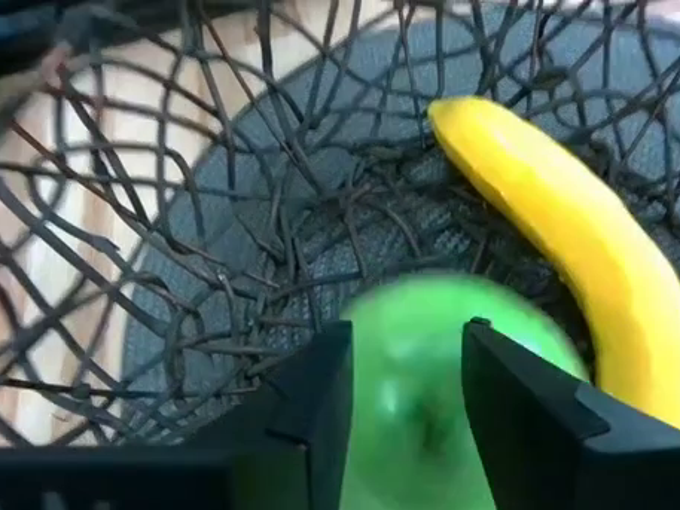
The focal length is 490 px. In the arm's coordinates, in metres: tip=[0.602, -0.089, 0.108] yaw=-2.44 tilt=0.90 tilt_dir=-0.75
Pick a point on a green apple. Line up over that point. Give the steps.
Green apple: at (420, 357)
Where the gripper would land: (421, 357)
Offset right in the picture: about -0.001 m
Offset up in the picture: about 0.001 m
Picture right, in the arm's axes = (cos(yaw), sin(yaw)) = (cos(-2.44), sin(-2.44)) = (-0.764, -0.645)
Picture up, in the arm's axes = (-sin(yaw), cos(yaw)) = (0.645, -0.764)
Move = offset right * picture right + offset up * picture up = -0.001 * (-0.764, -0.645) + 0.001 * (0.645, -0.764) = (0.001, 0.000) m
Target = tip + move = (0.602, -0.089) + (0.001, 0.000) = (0.603, -0.089) m
Length of the move = sqrt(0.001^2 + 0.000^2) = 0.001 m
Lined up to begin with (within 0.02 m)? 0.001 < 0.02, so yes
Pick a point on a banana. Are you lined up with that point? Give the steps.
Banana: at (624, 275)
Where the gripper would land: (421, 357)
Offset right in the picture: about 0.064 m
Offset up in the picture: about 0.037 m
Picture right, in the arm's axes = (cos(yaw), sin(yaw)) = (cos(-2.44), sin(-2.44)) = (-0.764, -0.645)
Picture up, in the arm's axes = (-sin(yaw), cos(yaw)) = (0.645, -0.764)
Move = offset right * picture right + offset up * picture up = 0.064 * (-0.764, -0.645) + 0.037 * (0.645, -0.764) = (-0.025, -0.070) m
Target = tip + move = (0.602, -0.089) + (-0.025, -0.070) = (0.577, -0.159) m
Length of the move = sqrt((-0.025)^2 + (-0.070)^2) = 0.074 m
Lined up (within 0.02 m)? 0.074 >= 0.02, so no
